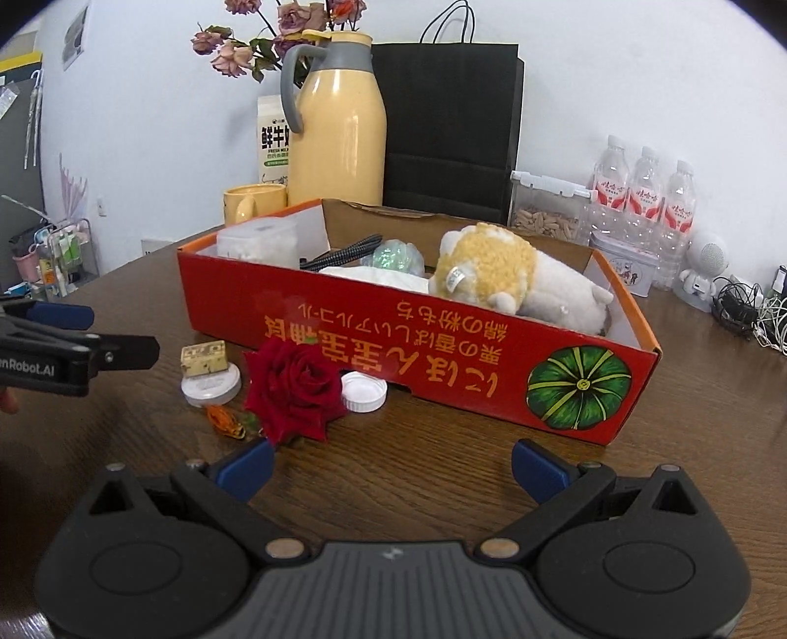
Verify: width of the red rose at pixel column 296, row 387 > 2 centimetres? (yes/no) Yes
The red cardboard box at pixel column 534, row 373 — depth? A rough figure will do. 19 centimetres
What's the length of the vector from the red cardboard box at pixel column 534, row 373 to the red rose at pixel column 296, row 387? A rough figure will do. 12 centimetres
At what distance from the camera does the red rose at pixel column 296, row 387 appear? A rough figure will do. 18 centimetres
